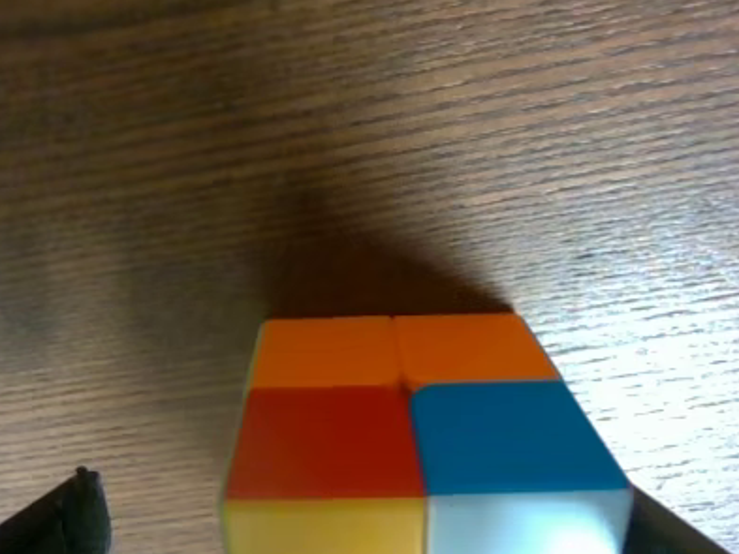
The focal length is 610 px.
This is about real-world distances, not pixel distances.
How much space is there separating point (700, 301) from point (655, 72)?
0.045 metres

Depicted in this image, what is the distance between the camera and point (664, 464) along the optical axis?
0.447ft

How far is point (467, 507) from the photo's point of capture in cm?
7.2

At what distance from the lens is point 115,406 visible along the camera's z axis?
0.123 metres

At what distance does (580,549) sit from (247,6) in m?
0.093

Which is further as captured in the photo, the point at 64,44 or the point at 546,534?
the point at 64,44

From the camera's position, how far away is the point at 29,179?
106 millimetres

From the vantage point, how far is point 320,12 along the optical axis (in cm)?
10.0

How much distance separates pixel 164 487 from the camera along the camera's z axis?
0.430ft

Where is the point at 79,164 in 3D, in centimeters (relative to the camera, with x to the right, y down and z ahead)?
(-5.2, -2.0, 10.5)

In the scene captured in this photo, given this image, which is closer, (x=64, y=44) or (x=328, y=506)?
(x=328, y=506)

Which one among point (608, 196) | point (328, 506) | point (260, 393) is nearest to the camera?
point (328, 506)

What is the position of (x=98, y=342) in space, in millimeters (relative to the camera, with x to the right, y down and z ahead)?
(-54, 13, 118)

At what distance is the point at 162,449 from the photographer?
0.419 feet

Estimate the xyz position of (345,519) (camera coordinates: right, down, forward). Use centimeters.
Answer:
(-0.3, 2.8, 7.1)

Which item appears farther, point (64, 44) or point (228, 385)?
point (228, 385)

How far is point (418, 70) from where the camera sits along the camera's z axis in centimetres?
10.4

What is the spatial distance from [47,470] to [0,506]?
1.6 centimetres

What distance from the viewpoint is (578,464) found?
7.7cm

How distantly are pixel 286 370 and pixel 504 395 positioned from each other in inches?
1.33

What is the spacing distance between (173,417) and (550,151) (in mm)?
90

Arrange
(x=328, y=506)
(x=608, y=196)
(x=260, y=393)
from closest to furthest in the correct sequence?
(x=328, y=506) < (x=260, y=393) < (x=608, y=196)

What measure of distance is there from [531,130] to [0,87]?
92 mm
